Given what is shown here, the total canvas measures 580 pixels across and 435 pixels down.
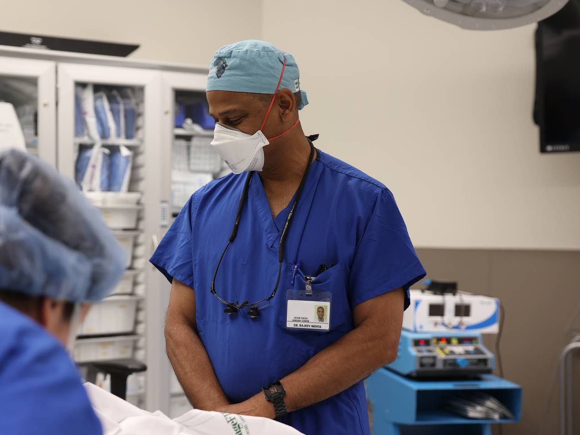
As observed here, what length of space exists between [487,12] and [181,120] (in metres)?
2.53

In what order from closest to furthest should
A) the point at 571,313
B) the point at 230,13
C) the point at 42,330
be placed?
1. the point at 42,330
2. the point at 571,313
3. the point at 230,13

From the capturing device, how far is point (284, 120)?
1.52m

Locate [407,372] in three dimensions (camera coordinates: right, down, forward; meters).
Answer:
(0.52, 0.68, 2.79)

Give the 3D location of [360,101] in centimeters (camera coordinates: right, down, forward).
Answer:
(43, -71, 388)

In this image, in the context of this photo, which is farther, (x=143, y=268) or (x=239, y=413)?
(x=143, y=268)

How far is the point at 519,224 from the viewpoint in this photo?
356cm

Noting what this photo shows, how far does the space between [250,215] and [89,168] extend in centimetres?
221

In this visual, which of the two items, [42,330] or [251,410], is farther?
[251,410]

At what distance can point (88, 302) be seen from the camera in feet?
2.69

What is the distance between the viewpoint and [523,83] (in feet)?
11.7

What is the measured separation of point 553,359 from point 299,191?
255 cm

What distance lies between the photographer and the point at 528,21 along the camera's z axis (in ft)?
5.03

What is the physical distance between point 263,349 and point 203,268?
0.87ft

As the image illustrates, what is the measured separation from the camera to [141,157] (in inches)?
144

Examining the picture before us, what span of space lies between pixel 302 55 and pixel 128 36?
112cm

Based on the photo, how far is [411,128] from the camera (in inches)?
148

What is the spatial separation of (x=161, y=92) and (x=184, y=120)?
0.83ft

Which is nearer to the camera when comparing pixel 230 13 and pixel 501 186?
pixel 501 186

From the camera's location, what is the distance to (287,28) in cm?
416

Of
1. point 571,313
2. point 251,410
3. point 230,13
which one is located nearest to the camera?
point 251,410

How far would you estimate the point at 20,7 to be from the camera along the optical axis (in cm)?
378

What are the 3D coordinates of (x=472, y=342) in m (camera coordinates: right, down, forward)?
(0.84, 0.57, 2.93)
